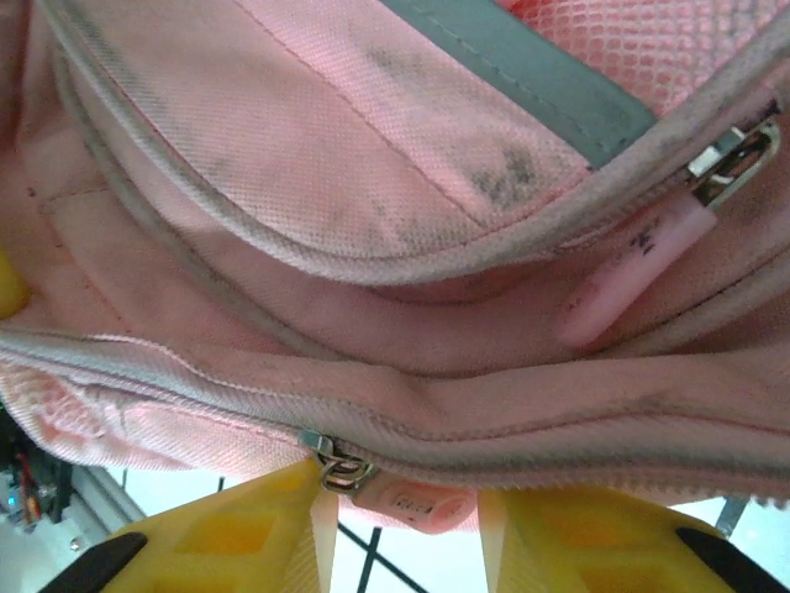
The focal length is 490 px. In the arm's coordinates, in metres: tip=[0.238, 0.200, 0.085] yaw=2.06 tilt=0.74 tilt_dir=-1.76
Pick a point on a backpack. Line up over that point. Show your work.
Backpack: pixel (442, 247)
Going straight down, the gripper lands at: (405, 481)
Offset right in the image ~ 0.014 m
Offset up in the image ~ 0.043 m
Image right, in the arm's axes = (cos(yaw), sin(yaw)) = (cos(2.06), sin(2.06)) = (-0.470, 0.883)
Image up, in the arm's axes = (-sin(yaw), cos(yaw)) = (-0.883, -0.470)
Move = offset right * image right + offset up * image up = 0.014 * (-0.470, 0.883) + 0.043 * (-0.883, -0.470) = (-0.045, -0.008) m
Target = tip + move = (0.238, 0.200) + (-0.045, -0.008) = (0.193, 0.192) m
Length of the move = sqrt((-0.045)**2 + (-0.008)**2) = 0.046 m
Lined up before moving (within 0.02 m)? 0.046 >= 0.02, so no
